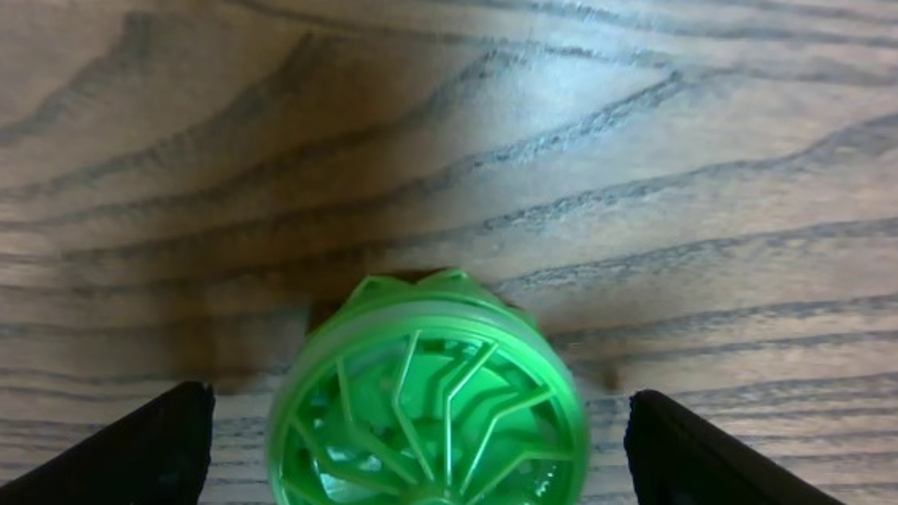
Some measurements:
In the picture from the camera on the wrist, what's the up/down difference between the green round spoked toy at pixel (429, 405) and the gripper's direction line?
Up by 0.013 metres.
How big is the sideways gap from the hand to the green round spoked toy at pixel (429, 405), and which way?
Right by 0.002 metres.
